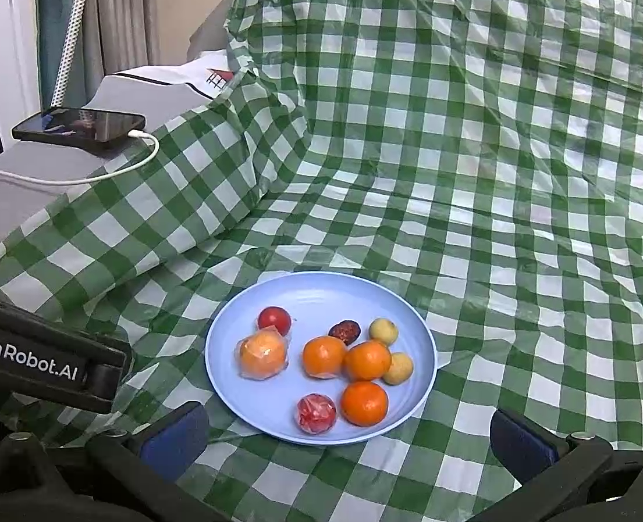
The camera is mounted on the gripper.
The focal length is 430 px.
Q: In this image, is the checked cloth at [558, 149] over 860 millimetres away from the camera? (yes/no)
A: No.
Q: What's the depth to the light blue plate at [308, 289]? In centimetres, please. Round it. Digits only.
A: 44
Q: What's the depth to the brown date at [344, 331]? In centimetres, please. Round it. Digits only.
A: 39
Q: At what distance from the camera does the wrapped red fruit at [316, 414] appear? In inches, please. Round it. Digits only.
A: 12
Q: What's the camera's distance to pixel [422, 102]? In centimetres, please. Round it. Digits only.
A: 65
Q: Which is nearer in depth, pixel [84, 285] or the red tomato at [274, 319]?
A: pixel [84, 285]
